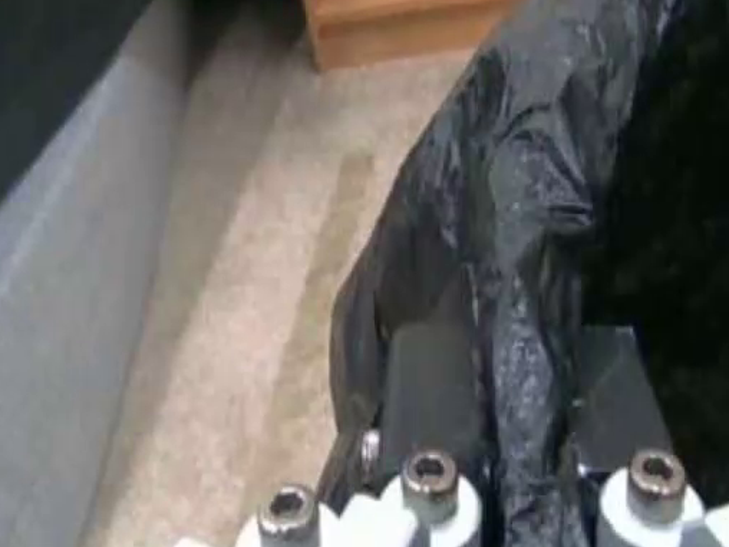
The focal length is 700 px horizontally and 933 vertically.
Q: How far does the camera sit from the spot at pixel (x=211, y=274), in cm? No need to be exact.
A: 79 cm
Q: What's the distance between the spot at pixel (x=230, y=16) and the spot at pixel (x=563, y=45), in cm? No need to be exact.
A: 124 cm
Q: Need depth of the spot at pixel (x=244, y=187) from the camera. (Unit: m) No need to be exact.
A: 0.90 m
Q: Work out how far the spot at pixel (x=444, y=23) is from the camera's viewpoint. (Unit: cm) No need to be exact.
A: 100 cm
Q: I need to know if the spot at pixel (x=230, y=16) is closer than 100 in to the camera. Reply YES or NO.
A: YES
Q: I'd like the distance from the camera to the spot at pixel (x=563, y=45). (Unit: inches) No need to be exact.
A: 5 in
